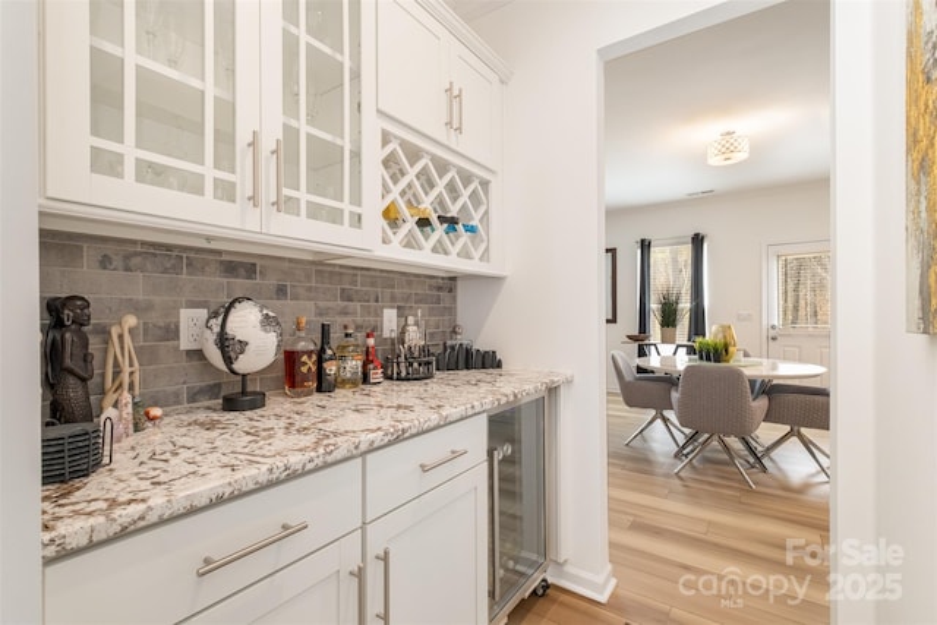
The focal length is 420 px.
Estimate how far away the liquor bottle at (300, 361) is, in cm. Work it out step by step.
Edge pixels: (300, 316), (300, 397)
True size ~ 26.0 cm
Apparent size = 397 - 316 = 81 px
Depth = focal length * true size / apparent size = 420 * 26.0 / 81 = 134.8 cm
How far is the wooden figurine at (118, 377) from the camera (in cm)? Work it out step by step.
Edge pixels: (127, 314), (117, 441)
True size ~ 31.3 cm
Apparent size = sqrt((127 - 117)**2 + (441 - 314)**2) = 127 px
Depth = focal length * true size / apparent size = 420 * 31.3 / 127 = 103.5 cm
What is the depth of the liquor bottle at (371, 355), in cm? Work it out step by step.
Edge pixels: (372, 331), (372, 384)
True size ~ 21.1 cm
Apparent size = 384 - 331 = 53 px
Depth = focal length * true size / apparent size = 420 * 21.1 / 53 = 167.2 cm
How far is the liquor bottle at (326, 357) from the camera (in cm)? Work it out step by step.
Edge pixels: (327, 322), (326, 392)
True size ~ 24.1 cm
Apparent size = sqrt((327 - 326)**2 + (392 - 322)**2) = 70 px
Depth = focal length * true size / apparent size = 420 * 24.1 / 70 = 144.6 cm
